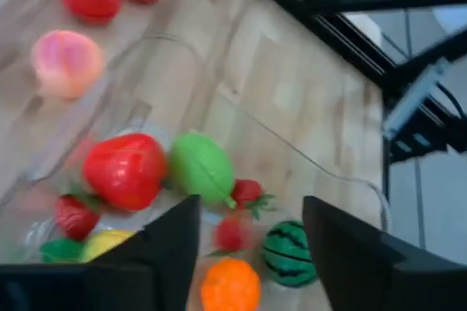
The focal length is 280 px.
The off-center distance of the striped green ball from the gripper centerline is 4.4 cm right.
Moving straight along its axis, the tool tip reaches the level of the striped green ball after 10.9 cm.
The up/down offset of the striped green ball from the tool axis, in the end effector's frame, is 11.0 cm down.
